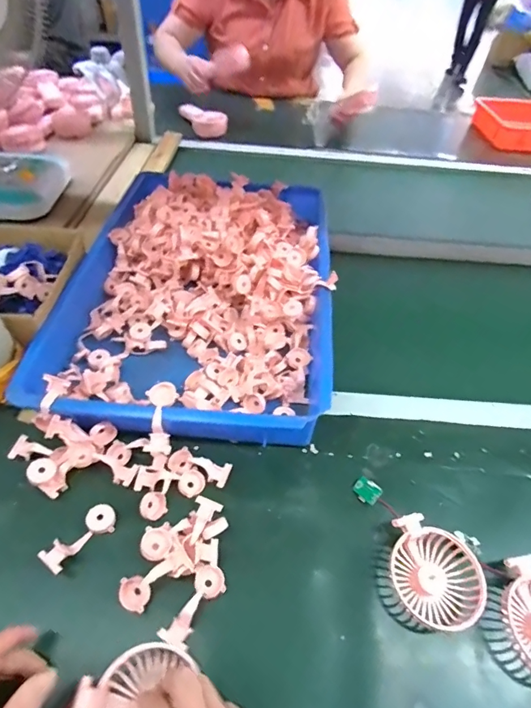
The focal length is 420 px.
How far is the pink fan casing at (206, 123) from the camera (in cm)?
111.8
